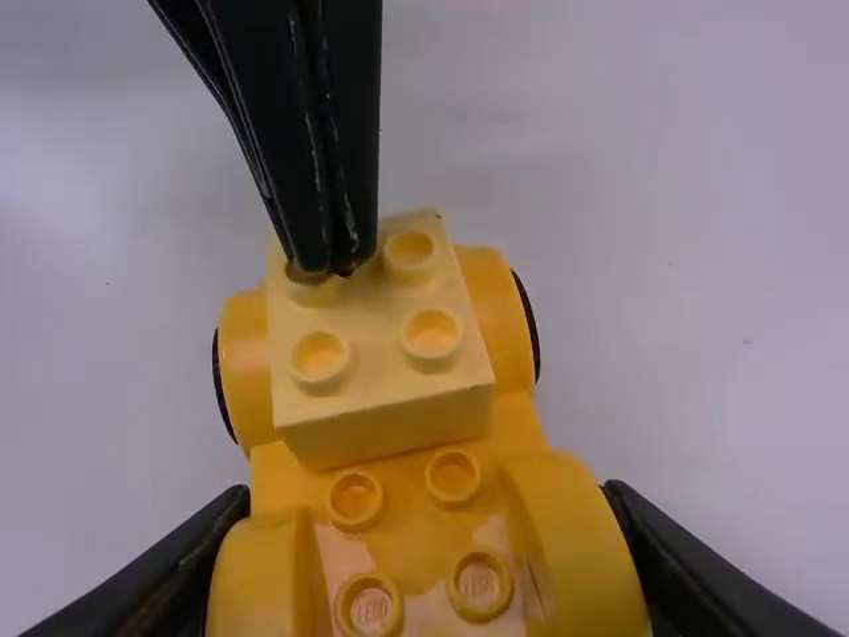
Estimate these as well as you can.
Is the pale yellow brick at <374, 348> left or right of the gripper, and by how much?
9 millimetres to the left or so.
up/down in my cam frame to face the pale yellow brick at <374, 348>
Up.
